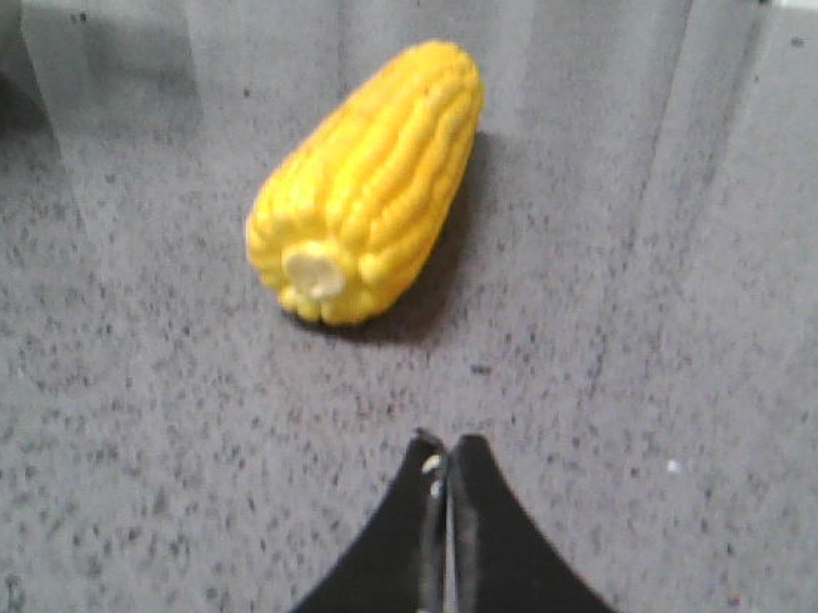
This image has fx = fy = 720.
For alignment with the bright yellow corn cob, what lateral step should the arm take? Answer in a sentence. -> The side-to-side move that centers the gripper on the bright yellow corn cob is 2.7cm left.
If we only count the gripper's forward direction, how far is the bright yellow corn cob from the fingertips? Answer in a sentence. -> The gripper's remaining advance to be level with the bright yellow corn cob is 9.0cm.
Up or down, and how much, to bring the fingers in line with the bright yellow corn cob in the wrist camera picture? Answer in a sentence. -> In the gripper's frame, the bright yellow corn cob sits relative to its pointing line, up or down, at 2.0cm up.
